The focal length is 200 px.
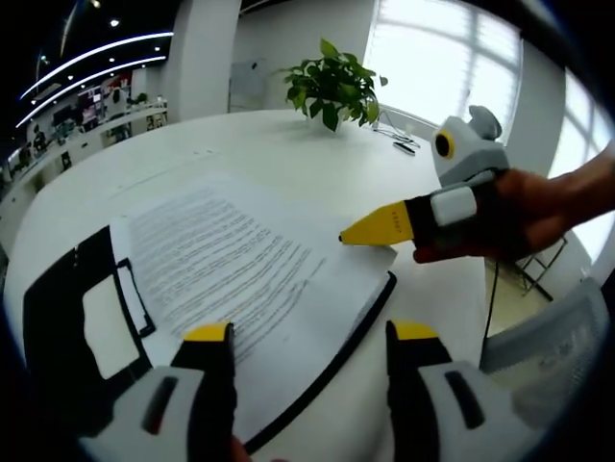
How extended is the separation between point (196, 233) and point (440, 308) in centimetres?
27.9

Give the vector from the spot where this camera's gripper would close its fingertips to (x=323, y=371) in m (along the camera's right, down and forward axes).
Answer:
(0.006, 0.036, -0.002)

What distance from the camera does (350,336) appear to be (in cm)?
14.6

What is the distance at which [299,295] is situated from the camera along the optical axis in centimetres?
16.0

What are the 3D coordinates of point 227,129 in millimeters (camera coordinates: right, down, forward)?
(-291, -357, 606)

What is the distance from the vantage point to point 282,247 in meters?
0.200

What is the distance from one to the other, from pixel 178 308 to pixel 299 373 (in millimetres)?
106

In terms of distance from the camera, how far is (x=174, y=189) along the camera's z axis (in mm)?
275

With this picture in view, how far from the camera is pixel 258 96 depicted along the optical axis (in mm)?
2539

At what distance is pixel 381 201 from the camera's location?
332mm

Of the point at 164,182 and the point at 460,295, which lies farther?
the point at 164,182

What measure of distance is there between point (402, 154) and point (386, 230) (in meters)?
0.677

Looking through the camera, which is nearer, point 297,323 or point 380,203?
point 297,323

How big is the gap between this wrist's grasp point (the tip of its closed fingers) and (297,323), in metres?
0.030

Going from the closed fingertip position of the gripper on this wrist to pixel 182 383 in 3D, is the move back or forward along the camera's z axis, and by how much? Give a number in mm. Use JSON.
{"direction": "back", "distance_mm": 73}

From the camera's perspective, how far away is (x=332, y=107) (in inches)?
22.60

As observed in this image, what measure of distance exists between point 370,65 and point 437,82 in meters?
0.781

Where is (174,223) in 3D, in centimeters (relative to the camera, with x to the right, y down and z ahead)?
(-16.1, -0.9, 20.2)

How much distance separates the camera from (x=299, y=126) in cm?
73.8

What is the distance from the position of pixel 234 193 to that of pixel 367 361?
25.6 centimetres

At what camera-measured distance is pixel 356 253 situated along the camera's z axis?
206 mm

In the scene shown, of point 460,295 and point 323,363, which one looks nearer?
point 323,363

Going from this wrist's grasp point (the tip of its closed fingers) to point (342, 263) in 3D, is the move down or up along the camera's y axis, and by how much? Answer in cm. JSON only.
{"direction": "up", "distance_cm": 2.7}

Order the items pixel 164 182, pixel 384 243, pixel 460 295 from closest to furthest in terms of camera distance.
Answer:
pixel 384 243 < pixel 460 295 < pixel 164 182

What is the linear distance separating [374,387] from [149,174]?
19.05 inches

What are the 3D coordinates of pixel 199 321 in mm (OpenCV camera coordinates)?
(-84, 69, 126)

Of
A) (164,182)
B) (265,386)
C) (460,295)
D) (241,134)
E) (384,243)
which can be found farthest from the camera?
(241,134)
